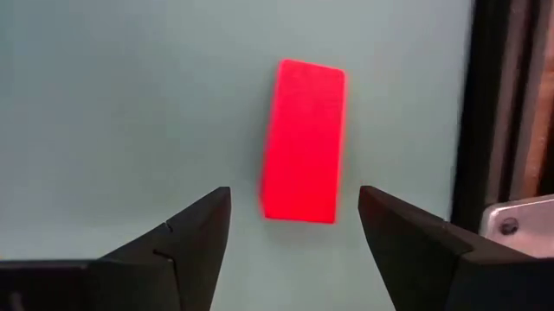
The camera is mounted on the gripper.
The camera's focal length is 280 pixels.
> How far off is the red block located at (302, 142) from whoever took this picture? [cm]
About 12.4 centimetres.
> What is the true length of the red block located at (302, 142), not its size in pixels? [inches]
About 2.7 inches.
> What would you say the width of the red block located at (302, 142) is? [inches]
About 1.3 inches.
